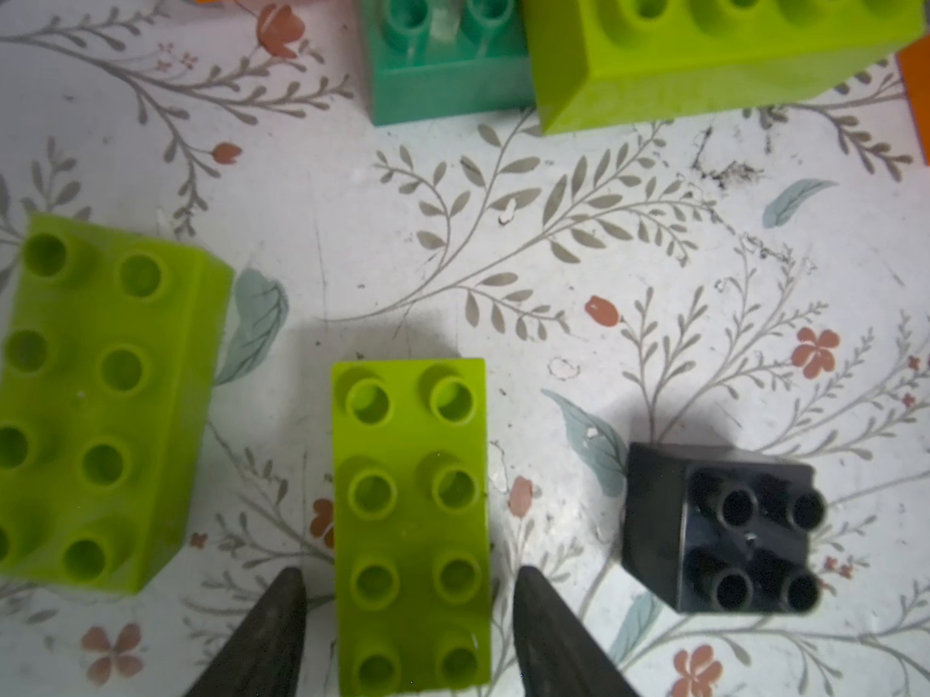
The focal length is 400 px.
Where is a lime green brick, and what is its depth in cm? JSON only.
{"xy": [406, 408], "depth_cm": 7.9}
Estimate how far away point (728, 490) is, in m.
0.08
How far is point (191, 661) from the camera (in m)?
0.09
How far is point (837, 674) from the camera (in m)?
0.11
